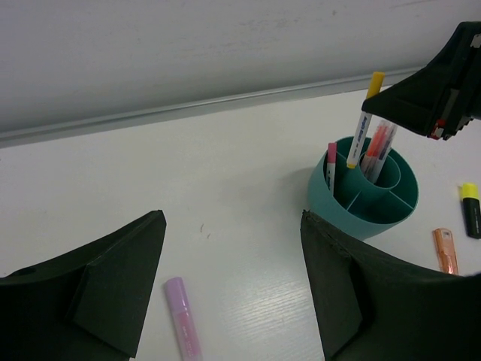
- Would you be wrong to say the teal cup is in neither the centre nor the right of the picture?
- Yes
- After a pan to centre the teal cup that stops halfway, on which side of centre does the teal cup remain, right or left?
- Right
